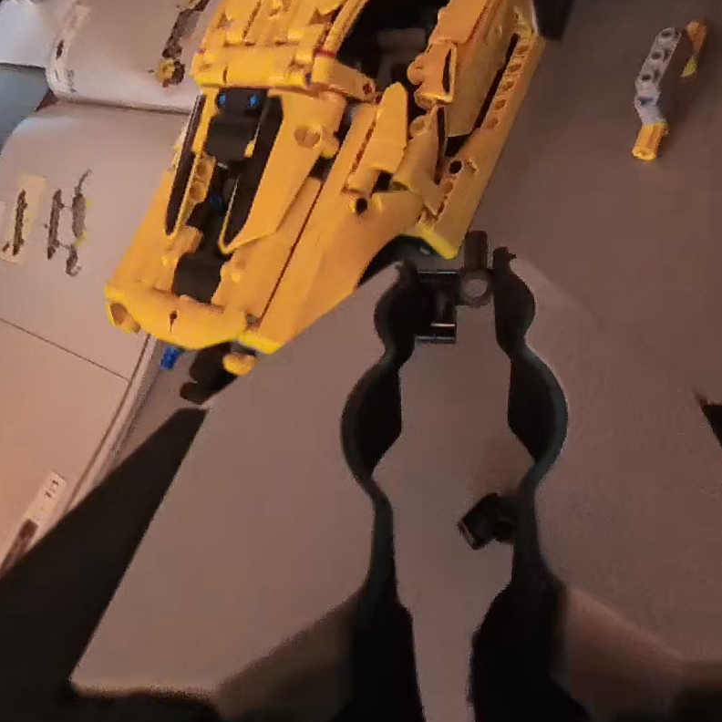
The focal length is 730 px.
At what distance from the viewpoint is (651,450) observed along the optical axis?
0.084 metres

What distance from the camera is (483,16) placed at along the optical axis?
0.780ft

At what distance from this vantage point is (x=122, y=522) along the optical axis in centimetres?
8.4

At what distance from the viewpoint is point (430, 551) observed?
22.4 cm

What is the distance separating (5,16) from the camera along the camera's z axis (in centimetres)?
57.8

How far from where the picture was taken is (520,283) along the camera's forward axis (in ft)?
0.393

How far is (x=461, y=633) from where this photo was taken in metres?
0.210

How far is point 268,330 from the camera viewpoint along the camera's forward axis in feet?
0.752

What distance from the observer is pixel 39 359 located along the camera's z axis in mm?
379
